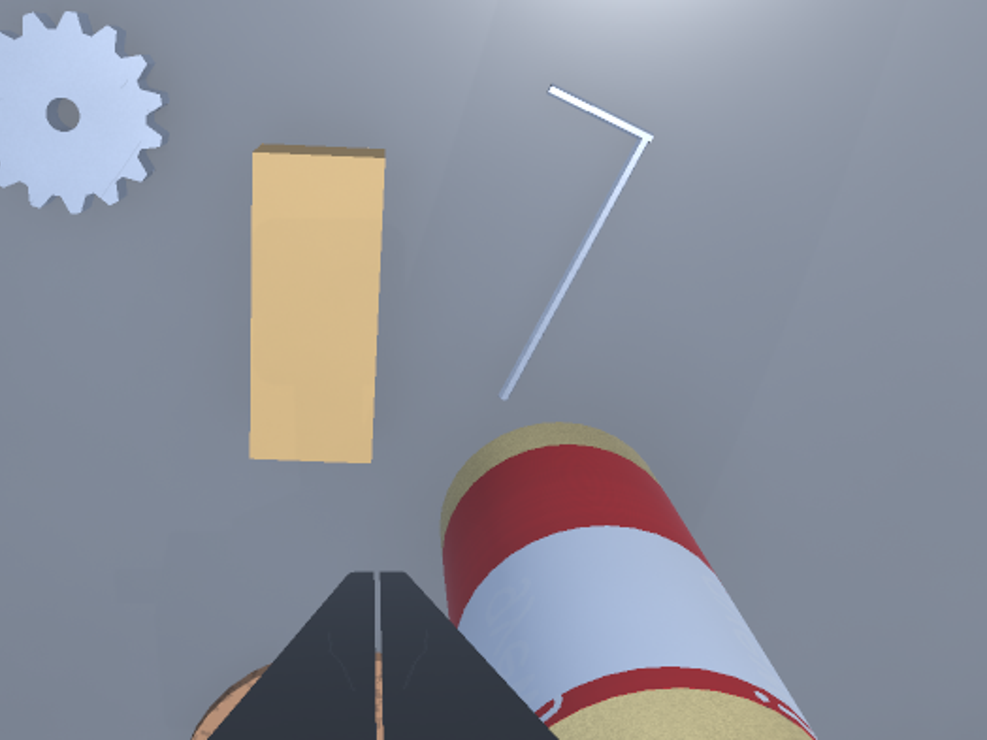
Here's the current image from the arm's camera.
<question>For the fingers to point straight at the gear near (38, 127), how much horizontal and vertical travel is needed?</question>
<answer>Left: 8.3 cm, up: 6.3 cm</answer>
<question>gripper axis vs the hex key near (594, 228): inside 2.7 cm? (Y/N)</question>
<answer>N</answer>
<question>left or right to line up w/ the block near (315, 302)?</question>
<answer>Left</answer>
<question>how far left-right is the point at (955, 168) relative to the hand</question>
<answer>Right: 15.3 cm</answer>
